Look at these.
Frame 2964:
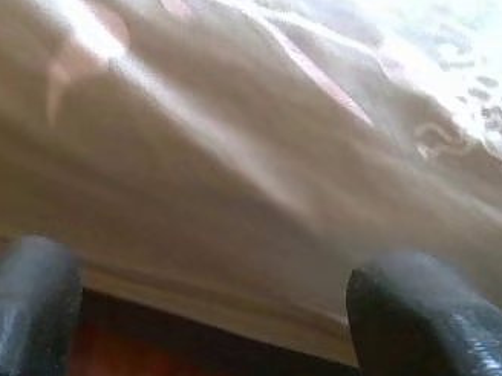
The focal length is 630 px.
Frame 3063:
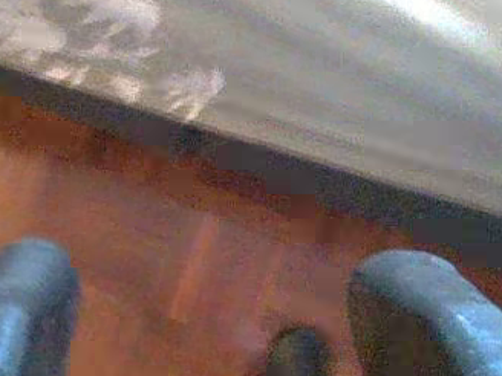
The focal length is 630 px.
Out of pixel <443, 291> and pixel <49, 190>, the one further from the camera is pixel <49, 190>.
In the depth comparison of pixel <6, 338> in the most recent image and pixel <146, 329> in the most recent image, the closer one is pixel <6, 338> in the most recent image.
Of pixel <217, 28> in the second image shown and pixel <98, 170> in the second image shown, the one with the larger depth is pixel <98, 170> in the second image shown.
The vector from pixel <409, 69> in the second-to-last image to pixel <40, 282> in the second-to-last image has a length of 8.4 inches.
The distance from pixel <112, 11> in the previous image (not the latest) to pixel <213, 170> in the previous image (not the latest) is 3.0 inches.
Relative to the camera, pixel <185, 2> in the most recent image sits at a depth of 13.4 inches.
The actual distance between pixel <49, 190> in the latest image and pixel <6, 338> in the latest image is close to 25.1 inches.
